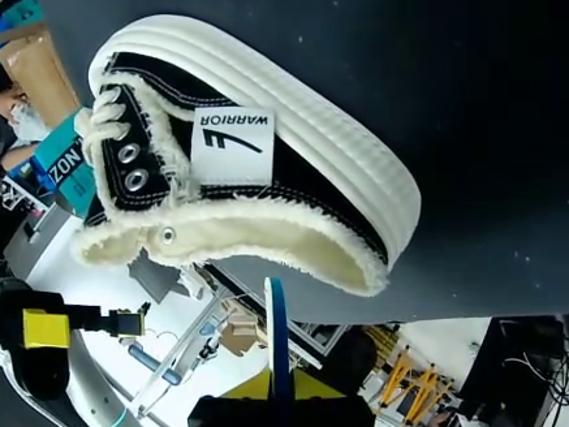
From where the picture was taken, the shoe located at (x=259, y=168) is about 12.0 cm away.
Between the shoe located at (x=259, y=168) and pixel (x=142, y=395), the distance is 169.8 cm.
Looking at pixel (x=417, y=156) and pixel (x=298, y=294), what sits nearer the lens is pixel (x=417, y=156).
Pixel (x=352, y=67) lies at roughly 10.3 cm from the camera.
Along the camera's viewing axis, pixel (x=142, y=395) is 117.4 cm out.
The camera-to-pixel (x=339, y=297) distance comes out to 30.3 cm.
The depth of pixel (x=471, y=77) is 7.1 cm.
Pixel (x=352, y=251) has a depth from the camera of 12.1 cm.
